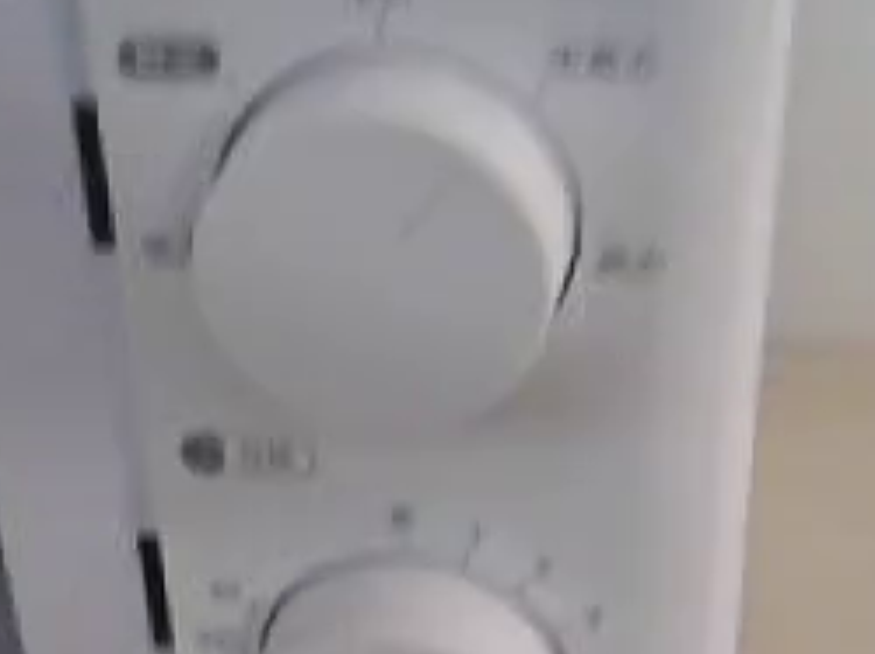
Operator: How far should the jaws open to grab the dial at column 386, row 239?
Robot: around 4.3 centimetres
